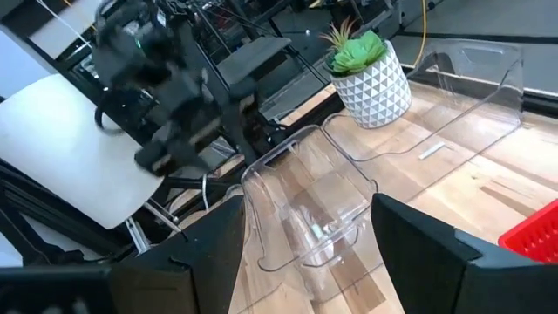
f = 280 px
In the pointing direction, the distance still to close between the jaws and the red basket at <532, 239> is 11.2 cm.
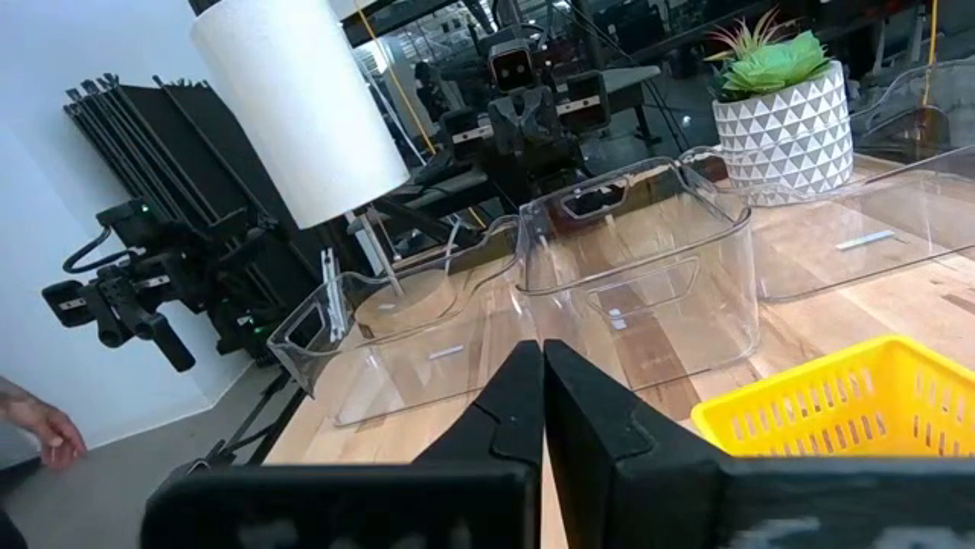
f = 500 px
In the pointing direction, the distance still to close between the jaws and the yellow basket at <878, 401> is 12.7 cm.
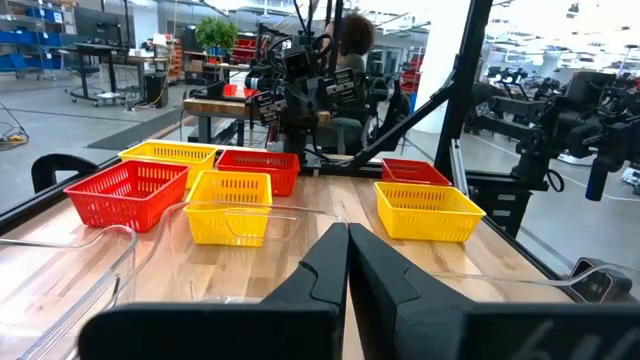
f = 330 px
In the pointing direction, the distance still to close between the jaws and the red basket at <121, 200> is 29.5 cm.
